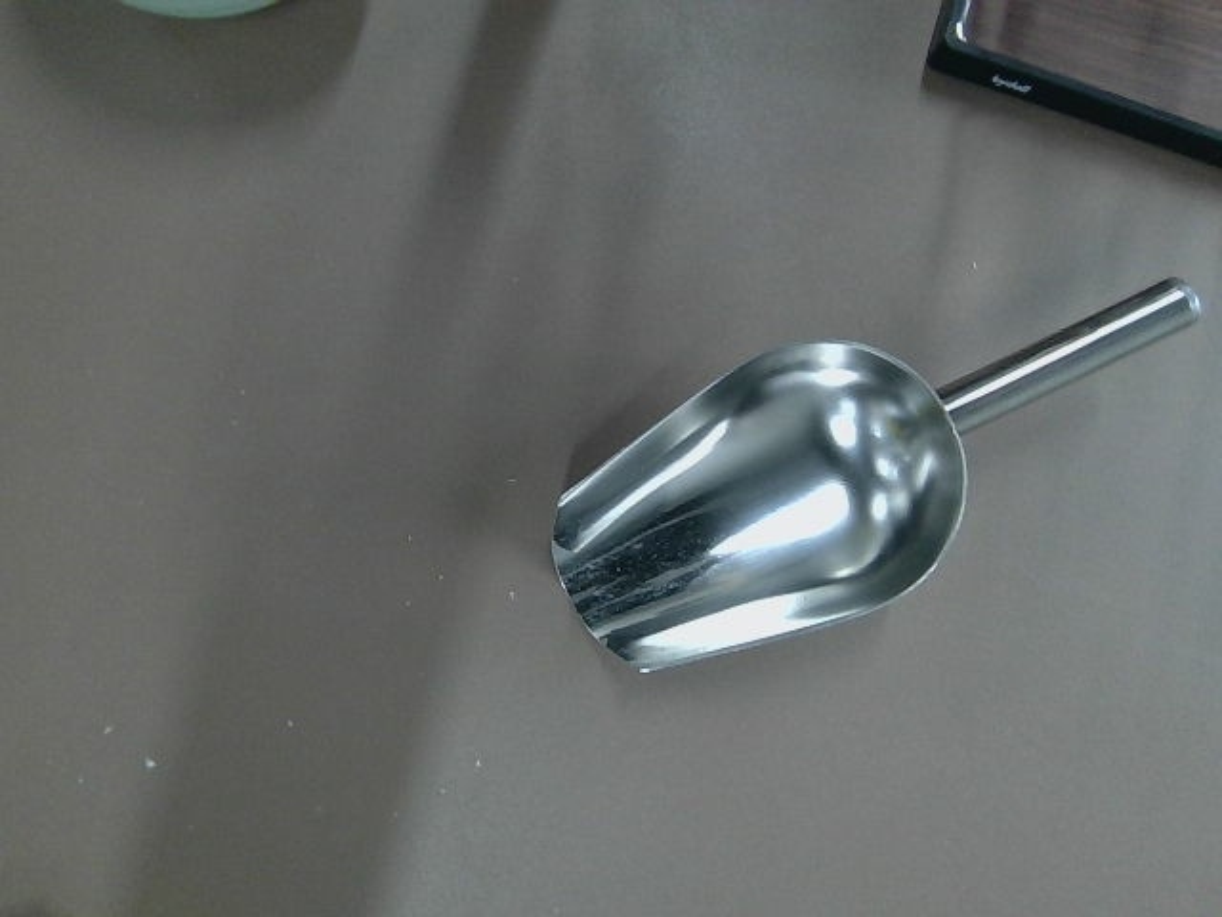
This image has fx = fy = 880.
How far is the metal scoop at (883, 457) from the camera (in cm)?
30.9
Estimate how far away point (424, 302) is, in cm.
33.9
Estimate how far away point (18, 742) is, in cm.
31.9
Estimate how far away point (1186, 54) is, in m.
0.356
